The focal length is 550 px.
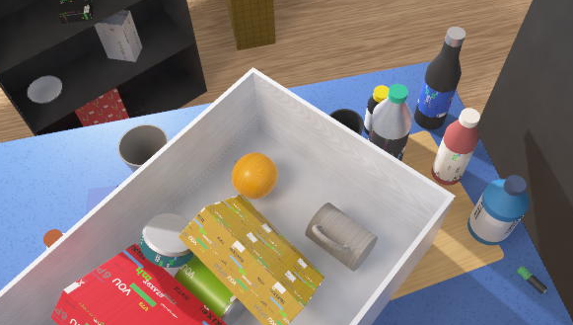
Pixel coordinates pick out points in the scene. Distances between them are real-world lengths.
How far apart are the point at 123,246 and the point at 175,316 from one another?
0.210 m

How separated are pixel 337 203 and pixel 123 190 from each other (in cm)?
37.8

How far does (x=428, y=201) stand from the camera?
0.860 metres

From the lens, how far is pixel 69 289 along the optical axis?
0.721m

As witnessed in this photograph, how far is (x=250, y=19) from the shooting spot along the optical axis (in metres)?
2.140

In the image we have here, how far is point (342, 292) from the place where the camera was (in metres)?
0.913

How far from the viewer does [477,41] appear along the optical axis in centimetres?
226.3

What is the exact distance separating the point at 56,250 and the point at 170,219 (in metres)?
0.167

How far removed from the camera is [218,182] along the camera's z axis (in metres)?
1.030

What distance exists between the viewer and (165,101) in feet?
6.995

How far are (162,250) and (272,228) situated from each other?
0.604 ft

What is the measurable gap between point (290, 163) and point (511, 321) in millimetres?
460

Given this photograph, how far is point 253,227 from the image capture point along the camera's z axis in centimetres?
84.0

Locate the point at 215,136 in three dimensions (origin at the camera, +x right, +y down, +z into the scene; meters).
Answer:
(-0.126, -0.045, 0.973)

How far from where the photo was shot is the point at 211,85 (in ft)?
7.139

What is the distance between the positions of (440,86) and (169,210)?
53.0 centimetres

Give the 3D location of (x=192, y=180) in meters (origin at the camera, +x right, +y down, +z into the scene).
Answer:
(-0.169, 0.032, 0.995)

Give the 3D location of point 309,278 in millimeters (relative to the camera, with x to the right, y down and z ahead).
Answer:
(34, 175, 839)
